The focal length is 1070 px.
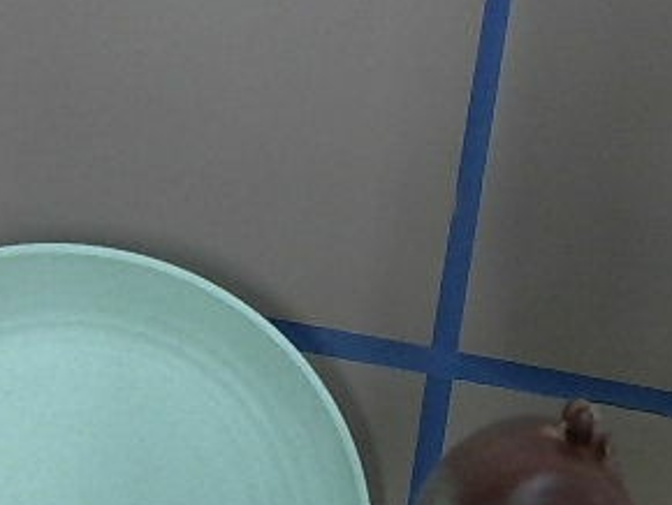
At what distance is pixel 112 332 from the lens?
1.207 feet

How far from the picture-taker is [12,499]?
1.177ft

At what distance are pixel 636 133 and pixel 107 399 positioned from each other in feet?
0.721

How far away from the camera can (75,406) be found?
1.197ft

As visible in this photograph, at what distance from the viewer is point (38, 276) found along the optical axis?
0.356 m

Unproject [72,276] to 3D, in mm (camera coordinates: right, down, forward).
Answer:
(-85, 8, 357)

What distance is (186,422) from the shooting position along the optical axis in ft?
1.210

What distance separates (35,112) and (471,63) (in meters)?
0.158

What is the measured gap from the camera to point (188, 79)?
0.392 metres

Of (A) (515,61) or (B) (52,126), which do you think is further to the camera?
(A) (515,61)

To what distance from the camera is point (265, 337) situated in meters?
0.356

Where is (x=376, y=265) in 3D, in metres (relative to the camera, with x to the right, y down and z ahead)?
(0.015, 0.005, 0.389)

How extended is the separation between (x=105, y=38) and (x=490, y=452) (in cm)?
27.3

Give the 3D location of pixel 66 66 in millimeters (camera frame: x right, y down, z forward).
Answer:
(-94, -65, 387)

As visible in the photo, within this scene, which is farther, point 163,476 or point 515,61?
point 515,61

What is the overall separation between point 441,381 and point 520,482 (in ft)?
0.771

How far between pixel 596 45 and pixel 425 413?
15.9 centimetres

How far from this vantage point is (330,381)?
38.1 centimetres

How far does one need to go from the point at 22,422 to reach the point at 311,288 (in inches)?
4.17

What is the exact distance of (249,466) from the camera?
369 mm

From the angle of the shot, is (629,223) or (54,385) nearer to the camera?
(54,385)
